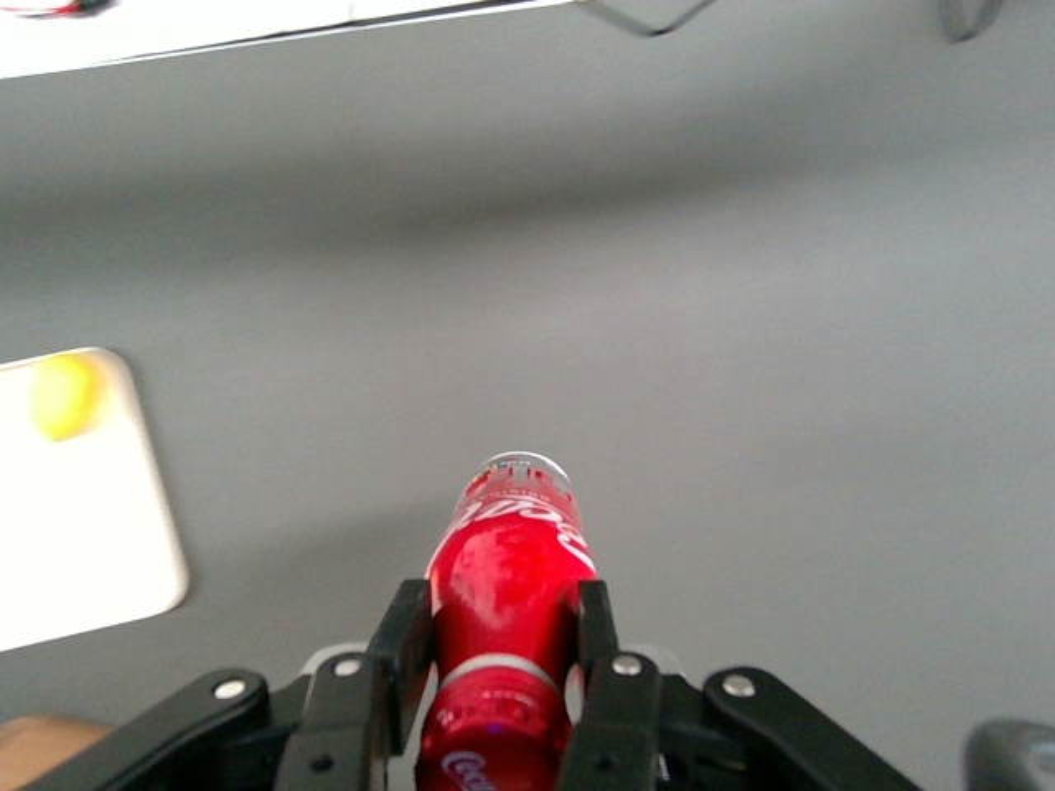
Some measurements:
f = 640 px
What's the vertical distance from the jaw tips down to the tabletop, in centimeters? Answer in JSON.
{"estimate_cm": 47.7}
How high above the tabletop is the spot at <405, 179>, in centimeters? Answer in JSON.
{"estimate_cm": 0.0}
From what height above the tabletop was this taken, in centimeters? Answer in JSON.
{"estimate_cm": 62.7}
